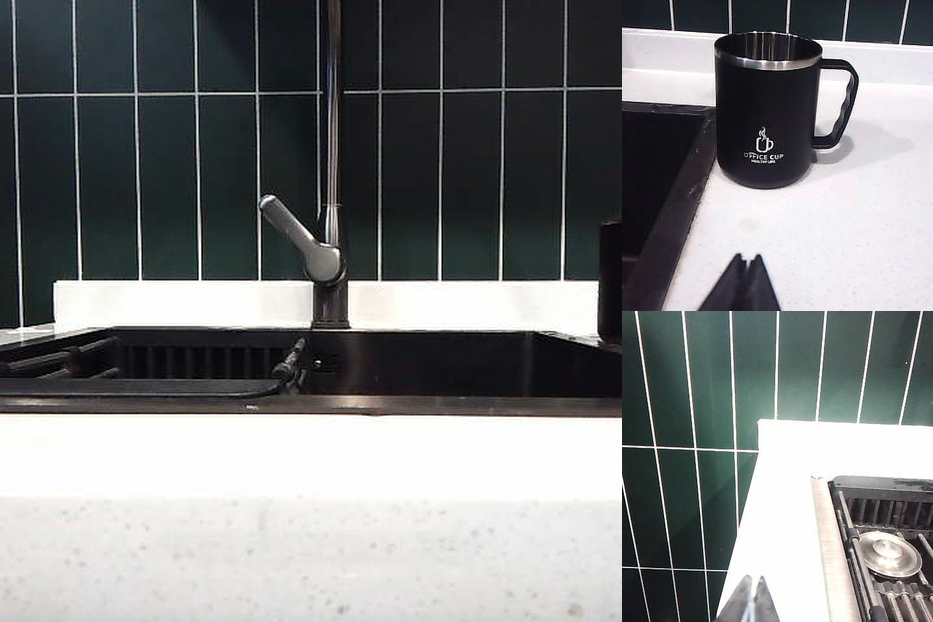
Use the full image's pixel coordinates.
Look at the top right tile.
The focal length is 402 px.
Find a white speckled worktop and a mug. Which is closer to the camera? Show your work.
White speckled worktop: at (927, 195), depth ≈ 33.3 cm
Mug: at (765, 112), depth ≈ 29.1 cm
Depths: 29.1 < 33.3
Closer: mug
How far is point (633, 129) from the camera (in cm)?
43.9
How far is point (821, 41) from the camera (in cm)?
54.6
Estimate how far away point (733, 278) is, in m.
0.090
